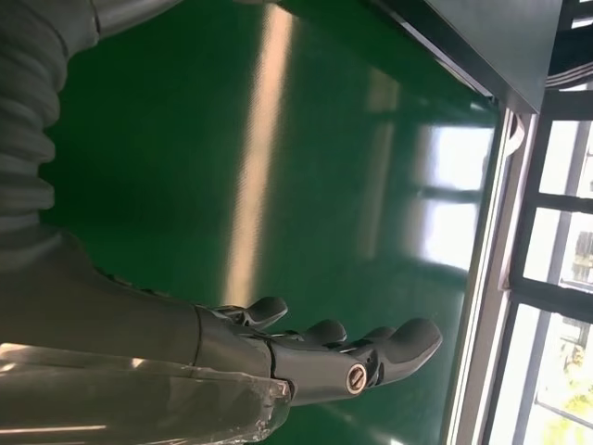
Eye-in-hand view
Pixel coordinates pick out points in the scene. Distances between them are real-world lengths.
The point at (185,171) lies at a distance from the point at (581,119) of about 237.3 cm.
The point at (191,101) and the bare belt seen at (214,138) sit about 3.1 cm from each other.
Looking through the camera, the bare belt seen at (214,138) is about 30.5 cm away.
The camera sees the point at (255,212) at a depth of 33.9 cm.
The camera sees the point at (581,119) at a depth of 198.5 cm.
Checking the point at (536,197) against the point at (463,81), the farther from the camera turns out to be the point at (536,197).
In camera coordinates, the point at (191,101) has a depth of 28.9 cm.
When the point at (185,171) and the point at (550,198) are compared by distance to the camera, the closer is the point at (185,171).
